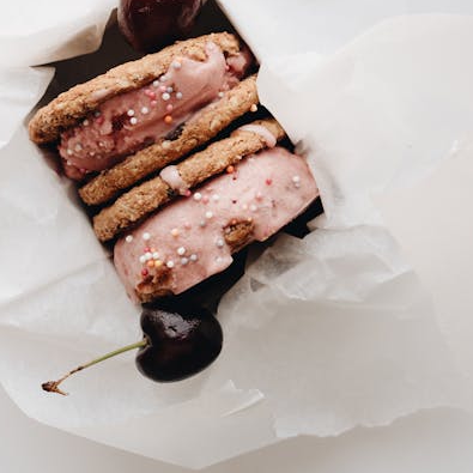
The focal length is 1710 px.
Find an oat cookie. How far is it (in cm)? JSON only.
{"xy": [119, 84], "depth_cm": 49.0}
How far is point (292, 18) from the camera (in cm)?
53.1
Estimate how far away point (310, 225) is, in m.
0.52
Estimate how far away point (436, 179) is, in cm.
49.8
